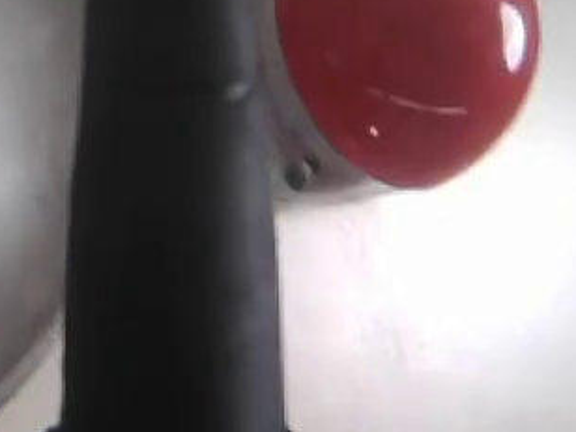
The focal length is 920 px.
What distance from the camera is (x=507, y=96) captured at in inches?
10.63

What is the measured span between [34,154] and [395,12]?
10.1cm

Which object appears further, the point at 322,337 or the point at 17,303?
the point at 322,337

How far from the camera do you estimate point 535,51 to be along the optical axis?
0.276 m

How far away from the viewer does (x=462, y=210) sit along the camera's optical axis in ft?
1.222

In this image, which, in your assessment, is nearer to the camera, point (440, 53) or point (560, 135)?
point (440, 53)

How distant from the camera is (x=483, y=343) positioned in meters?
0.365

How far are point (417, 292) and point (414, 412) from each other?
43 mm

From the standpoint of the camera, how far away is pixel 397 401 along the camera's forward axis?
32.2cm

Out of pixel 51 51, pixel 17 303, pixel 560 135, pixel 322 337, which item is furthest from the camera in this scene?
pixel 560 135

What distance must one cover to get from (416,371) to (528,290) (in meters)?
0.086

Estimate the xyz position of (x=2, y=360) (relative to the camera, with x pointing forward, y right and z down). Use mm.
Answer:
(199, -64, 32)

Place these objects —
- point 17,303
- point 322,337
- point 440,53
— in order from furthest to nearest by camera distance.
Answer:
point 322,337
point 440,53
point 17,303

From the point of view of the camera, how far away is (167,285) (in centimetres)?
7.5

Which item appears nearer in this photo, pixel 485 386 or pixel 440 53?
pixel 440 53

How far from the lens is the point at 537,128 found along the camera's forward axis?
42.6cm

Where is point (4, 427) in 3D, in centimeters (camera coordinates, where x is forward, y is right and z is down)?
(21.2, -6.7, 5.0)

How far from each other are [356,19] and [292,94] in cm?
2.5

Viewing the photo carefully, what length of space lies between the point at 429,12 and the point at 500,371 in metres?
0.171

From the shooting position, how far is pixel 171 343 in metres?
0.074

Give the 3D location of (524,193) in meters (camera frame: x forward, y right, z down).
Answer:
(0.408, 0.098, -0.009)

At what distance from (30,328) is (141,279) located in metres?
0.141

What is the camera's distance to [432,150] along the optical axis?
26.5 centimetres
